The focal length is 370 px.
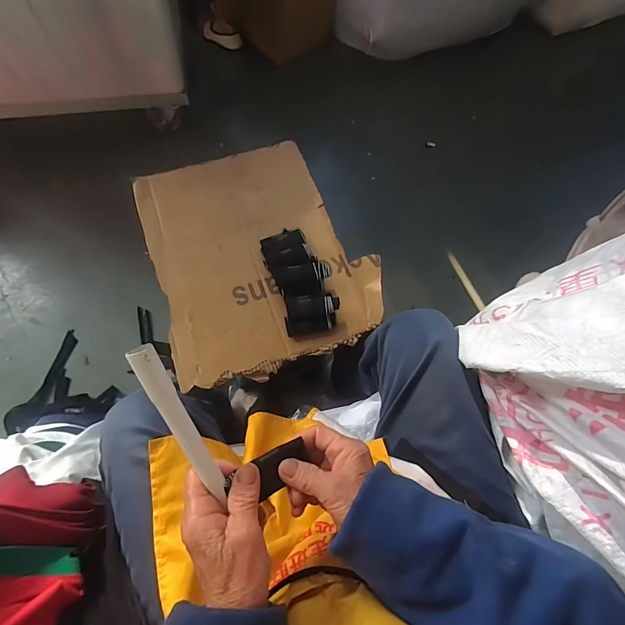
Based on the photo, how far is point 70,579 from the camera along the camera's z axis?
1.231 ft

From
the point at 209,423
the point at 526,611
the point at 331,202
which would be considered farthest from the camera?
the point at 331,202

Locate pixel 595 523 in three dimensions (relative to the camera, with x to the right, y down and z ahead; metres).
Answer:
(0.257, 0.191, 0.338)

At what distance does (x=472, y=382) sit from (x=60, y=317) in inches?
38.74

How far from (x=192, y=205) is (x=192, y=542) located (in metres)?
0.583

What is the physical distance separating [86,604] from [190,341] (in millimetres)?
337

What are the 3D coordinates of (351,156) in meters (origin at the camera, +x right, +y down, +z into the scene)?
(0.167, -0.663, 1.585)

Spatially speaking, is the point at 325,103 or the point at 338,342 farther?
the point at 325,103

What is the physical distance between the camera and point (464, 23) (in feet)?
4.679

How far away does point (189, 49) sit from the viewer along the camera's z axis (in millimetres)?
1382

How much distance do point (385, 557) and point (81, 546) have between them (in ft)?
1.033

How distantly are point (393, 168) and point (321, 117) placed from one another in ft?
1.205

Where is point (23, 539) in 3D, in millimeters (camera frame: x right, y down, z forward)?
(-274, 215, 353)

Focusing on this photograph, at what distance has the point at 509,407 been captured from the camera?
0.434 meters

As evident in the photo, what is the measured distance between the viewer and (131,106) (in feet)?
3.505

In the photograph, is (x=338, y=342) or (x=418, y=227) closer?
(x=338, y=342)

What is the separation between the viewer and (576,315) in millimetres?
369

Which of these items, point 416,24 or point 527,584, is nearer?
point 527,584

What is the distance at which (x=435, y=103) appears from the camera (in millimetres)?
1665

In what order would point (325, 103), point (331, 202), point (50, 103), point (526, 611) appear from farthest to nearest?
1. point (331, 202)
2. point (325, 103)
3. point (50, 103)
4. point (526, 611)

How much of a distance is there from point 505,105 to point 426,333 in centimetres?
185.9

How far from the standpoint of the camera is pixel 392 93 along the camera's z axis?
143.4 cm

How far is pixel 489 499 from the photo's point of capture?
1.320 ft
